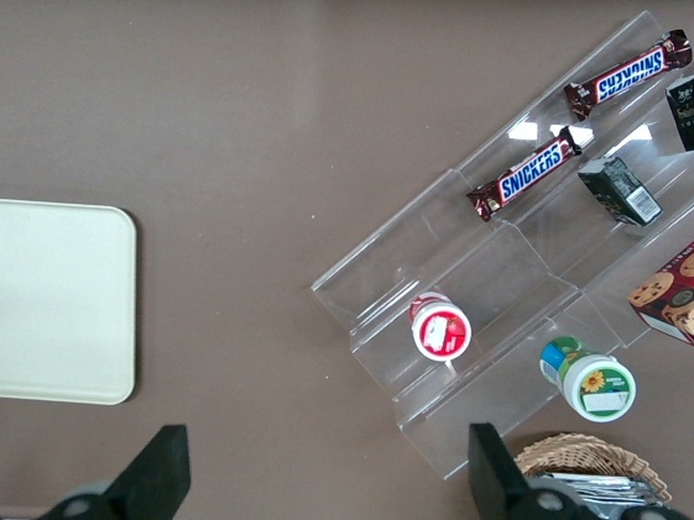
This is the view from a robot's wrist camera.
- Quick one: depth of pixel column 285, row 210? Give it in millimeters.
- ~600 millimeters.
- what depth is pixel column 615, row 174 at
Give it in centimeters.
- ~47.5 centimeters.
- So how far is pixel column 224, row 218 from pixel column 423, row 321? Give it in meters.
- ~0.302 meters.
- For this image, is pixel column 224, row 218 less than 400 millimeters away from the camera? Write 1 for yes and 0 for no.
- 0
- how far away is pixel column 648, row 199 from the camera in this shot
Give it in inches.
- ~18.9 inches.
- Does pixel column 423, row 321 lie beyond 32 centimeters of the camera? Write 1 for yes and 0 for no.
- 1
